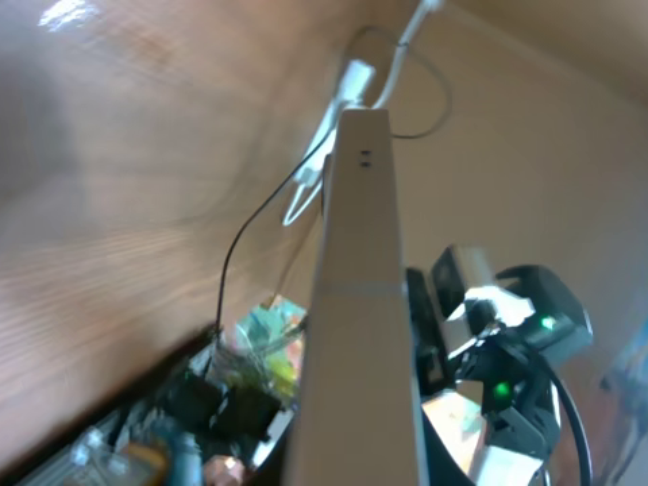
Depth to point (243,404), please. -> Seen from the camera, point (243,404) lies at a depth of 57.0 cm.
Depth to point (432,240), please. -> Seen from the camera, point (432,240) lies at a depth of 99.8 cm.
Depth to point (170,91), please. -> Seen from the camera, point (170,91) lies at a depth of 30.0 cm.
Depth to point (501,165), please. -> Seen from the camera, point (501,165) lies at a depth of 94.3 cm.
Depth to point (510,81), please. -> Seen from the camera, point (510,81) lies at a depth of 91.2 cm.
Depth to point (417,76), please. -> Seen from the camera, point (417,76) lies at a depth of 94.2 cm.
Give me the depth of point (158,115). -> The camera sees point (158,115) at a depth of 30.3 cm.
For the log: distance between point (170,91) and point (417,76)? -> The actual distance between point (170,91) and point (417,76) is close to 76.0 cm.
